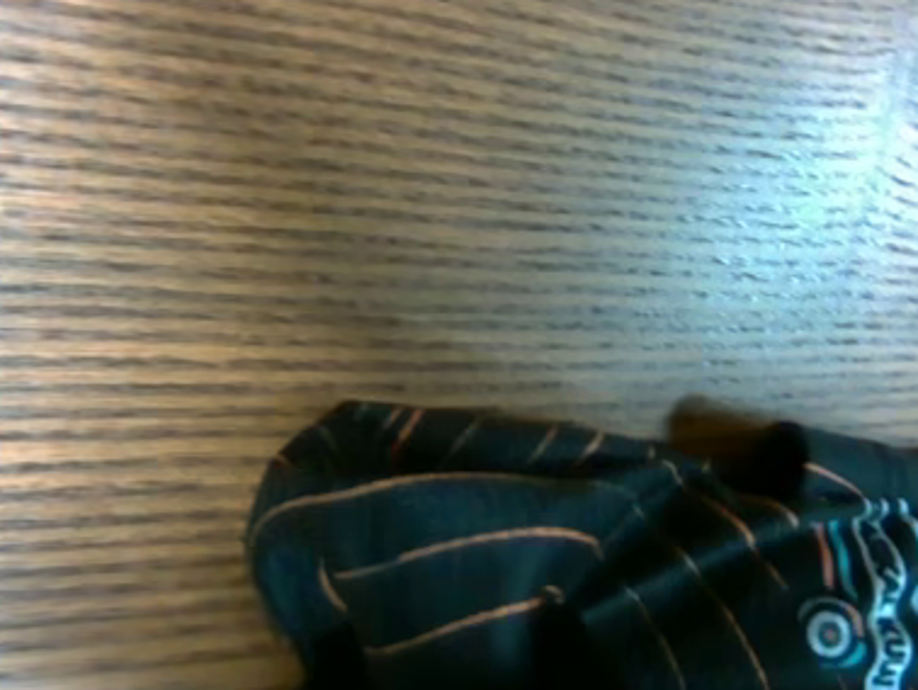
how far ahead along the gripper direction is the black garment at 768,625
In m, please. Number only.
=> 0.006
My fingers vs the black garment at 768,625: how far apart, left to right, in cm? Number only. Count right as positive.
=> 3.9
